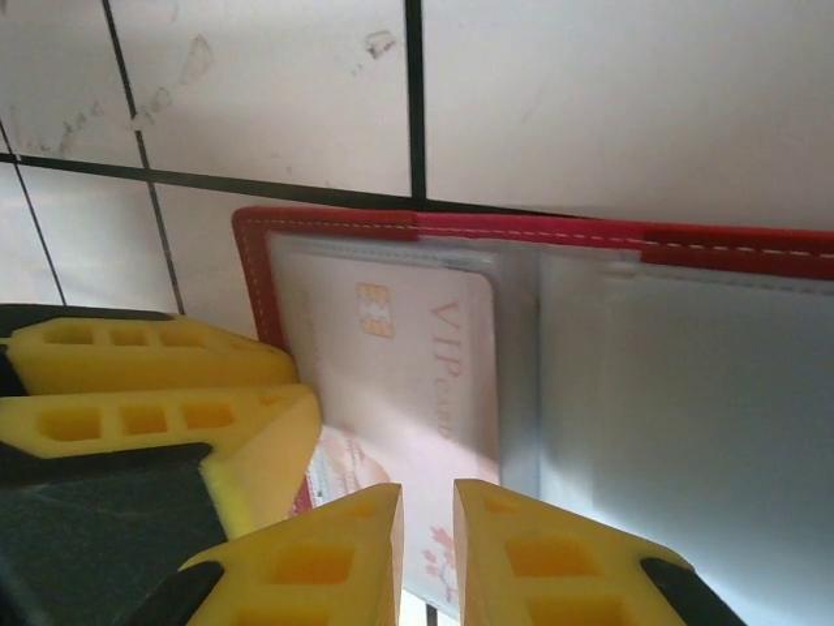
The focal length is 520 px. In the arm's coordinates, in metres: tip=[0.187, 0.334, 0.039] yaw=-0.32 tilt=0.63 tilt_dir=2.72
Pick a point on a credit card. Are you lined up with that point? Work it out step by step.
Credit card: pixel (404, 365)
Spot straight below the gripper: (479, 455)
Error right in the image ≈ -0.019 m
Error up in the image ≈ 0.016 m
Image right, in the arm's axes = (cos(yaw), sin(yaw)) = (cos(-0.32), sin(-0.32)) = (0.949, -0.315)
Image up, in the arm's axes = (-sin(yaw), cos(yaw)) = (0.315, 0.949)
Move = error right × image right + error up × image up = -0.019 × (0.949, -0.315) + 0.016 × (0.315, 0.949) = (-0.013, 0.021) m
Goal = tip + move = (0.187, 0.334) + (-0.013, 0.021) = (0.174, 0.355) m
Length of the move = √((-0.013)² + 0.021²) = 0.025 m
Lined up (within 0.02 m)? 0.025 ≥ 0.02, so no
